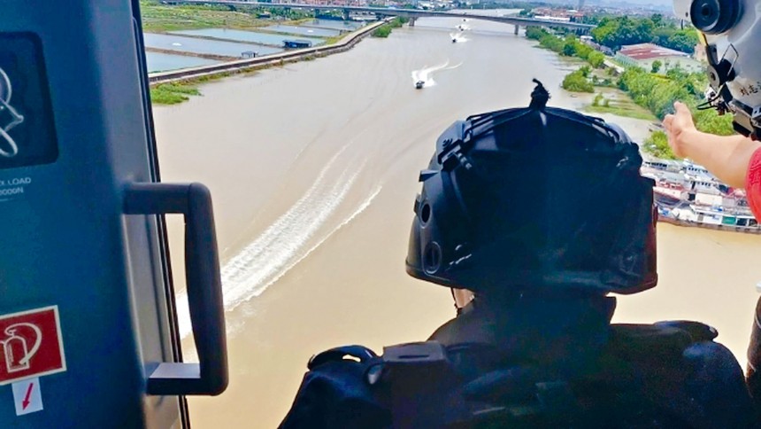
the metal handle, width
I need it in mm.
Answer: It's about 34 mm across.
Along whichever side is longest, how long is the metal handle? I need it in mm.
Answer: 210 mm, roughly.
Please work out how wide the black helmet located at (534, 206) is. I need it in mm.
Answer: Maybe 251 mm.
